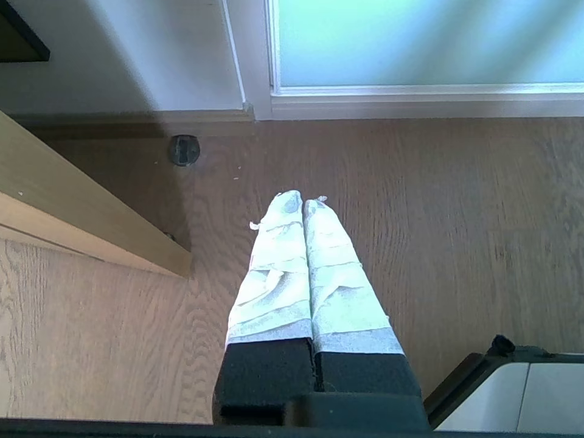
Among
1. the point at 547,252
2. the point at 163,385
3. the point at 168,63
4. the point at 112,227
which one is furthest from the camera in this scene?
the point at 547,252

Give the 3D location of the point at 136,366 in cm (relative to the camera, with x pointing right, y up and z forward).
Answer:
(-26.4, -25.0, 64.7)

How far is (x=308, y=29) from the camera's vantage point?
0.56 meters

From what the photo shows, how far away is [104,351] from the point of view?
65.3cm

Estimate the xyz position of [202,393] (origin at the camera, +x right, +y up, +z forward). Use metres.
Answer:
(-0.148, -0.289, 0.639)

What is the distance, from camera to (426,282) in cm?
70.1

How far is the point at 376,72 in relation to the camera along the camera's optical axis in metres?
0.67

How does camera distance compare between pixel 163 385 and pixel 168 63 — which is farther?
pixel 163 385

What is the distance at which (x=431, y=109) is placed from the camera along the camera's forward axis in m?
0.76

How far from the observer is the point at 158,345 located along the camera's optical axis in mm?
658

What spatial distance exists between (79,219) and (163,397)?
0.43m

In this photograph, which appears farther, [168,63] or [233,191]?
[233,191]

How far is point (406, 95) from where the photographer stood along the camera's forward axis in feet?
2.37

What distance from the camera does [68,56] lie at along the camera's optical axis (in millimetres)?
539

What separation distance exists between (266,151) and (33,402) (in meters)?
0.60

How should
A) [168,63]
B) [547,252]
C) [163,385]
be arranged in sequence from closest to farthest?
[168,63], [163,385], [547,252]

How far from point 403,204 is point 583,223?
0.32 m

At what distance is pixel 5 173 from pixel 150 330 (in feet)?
1.61

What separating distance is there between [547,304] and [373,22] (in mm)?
543

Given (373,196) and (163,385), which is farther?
(373,196)

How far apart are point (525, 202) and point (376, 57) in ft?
1.25

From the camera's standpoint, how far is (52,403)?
0.63 m

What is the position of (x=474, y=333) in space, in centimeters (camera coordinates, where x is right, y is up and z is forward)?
(30.4, -19.2, 68.1)
